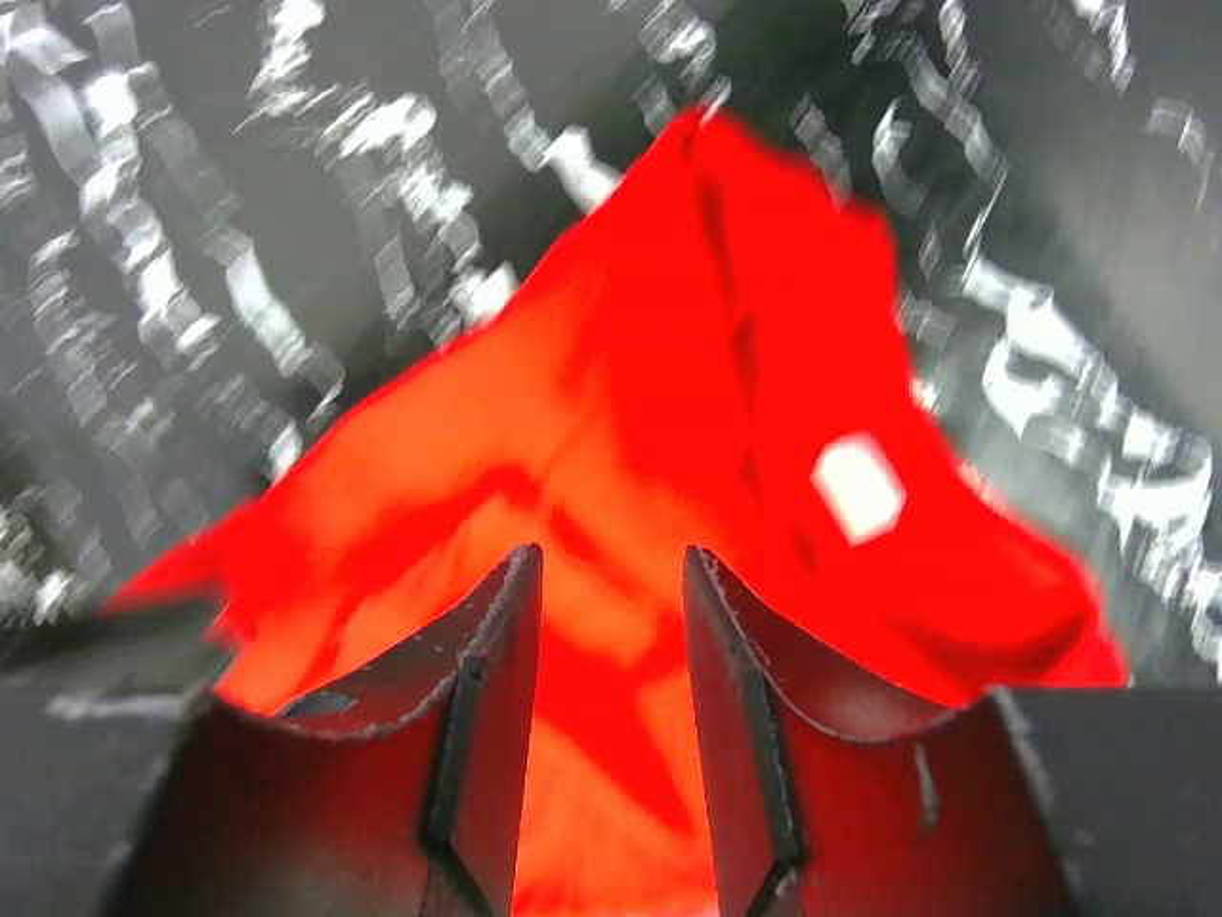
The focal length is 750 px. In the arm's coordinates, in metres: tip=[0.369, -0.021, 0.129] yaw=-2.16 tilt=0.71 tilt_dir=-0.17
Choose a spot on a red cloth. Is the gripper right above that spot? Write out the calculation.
Red cloth: pixel (655, 396)
Spot straight below the gripper: (722, 452)
Offset right in the image ~ -0.021 m
Offset up in the image ~ 0.019 m
Image right, in the arm's axes = (cos(yaw), sin(yaw)) = (cos(-2.16), sin(-2.16)) = (-0.556, -0.831)
Image up, in the arm's axes = (-sin(yaw), cos(yaw)) = (0.831, -0.556)
Move = offset right * image right + offset up * image up = -0.021 * (-0.556, -0.831) + 0.019 * (0.831, -0.556) = (0.027, 0.007) m
Goal = tip + move = (0.369, -0.021) + (0.027, 0.007) = (0.396, -0.014) m
Distance to move = sqrt(0.027**2 + 0.007**2) = 0.028 m
Lined up (within 0.02 m)? 0.028 >= 0.02, so no
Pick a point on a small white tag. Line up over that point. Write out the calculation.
Small white tag: pixel (854, 478)
Spot straight below the gripper: (722, 452)
Offset right in the image ~ 0.043 m
Offset up in the image ~ -0.005 m
Image right, in the arm's axes = (cos(yaw), sin(yaw)) = (cos(-2.16), sin(-2.16)) = (-0.556, -0.831)
Image up, in the arm's axes = (-sin(yaw), cos(yaw)) = (0.831, -0.556)
Move = offset right * image right + offset up * image up = 0.043 * (-0.556, -0.831) + (-0.005) * (0.831, -0.556) = (-0.028, -0.033) m
Goal = tip + move = (0.369, -0.021) + (-0.028, -0.033) = (0.341, -0.054) m
Distance to move = sqrt((-0.028)**2 + (-0.033)**2) = 0.043 m
Lined up before moving (within 0.02 m)? 0.043 >= 0.02, so no
